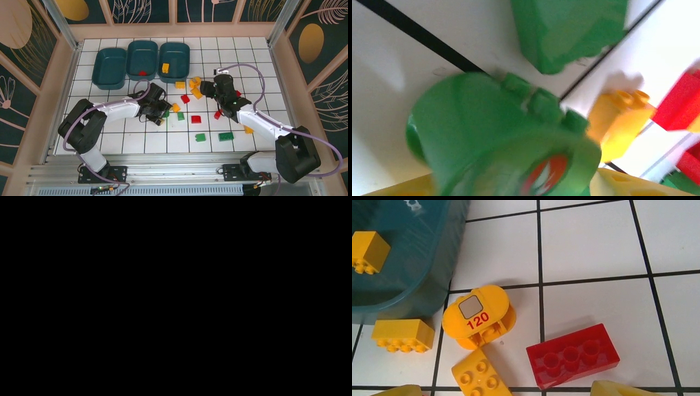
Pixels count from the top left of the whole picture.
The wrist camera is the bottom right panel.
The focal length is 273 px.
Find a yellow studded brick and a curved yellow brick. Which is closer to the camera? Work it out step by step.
Yellow studded brick: pixel (403, 335), depth ≈ 24.4 cm
Curved yellow brick: pixel (485, 388), depth ≈ 21.6 cm
Depths: 21.6 < 24.4
Answer: curved yellow brick
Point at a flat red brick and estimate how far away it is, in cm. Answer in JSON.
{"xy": [573, 355], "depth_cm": 20.8}
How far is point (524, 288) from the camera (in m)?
0.27
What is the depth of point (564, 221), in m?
0.30
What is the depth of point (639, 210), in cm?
28.2
